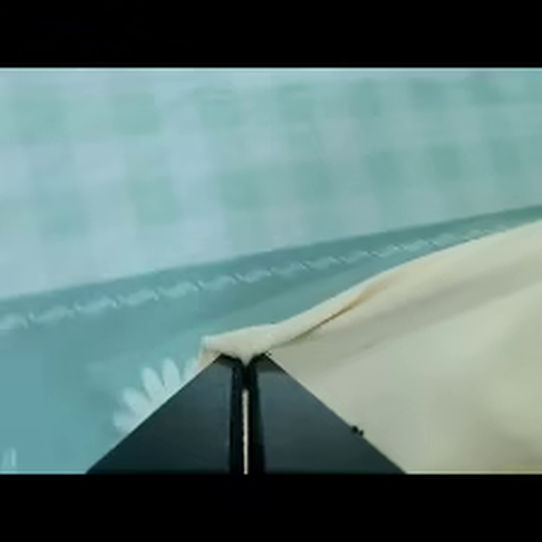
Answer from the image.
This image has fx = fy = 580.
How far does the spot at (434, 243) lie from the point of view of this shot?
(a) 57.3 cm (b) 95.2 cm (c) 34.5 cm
a
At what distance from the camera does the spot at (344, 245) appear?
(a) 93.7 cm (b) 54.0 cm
b
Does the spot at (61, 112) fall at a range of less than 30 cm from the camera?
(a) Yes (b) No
b
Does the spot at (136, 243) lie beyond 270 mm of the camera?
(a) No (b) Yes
b
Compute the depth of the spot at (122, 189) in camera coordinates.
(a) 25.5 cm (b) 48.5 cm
b
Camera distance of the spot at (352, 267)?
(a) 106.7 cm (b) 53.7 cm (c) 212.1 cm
b
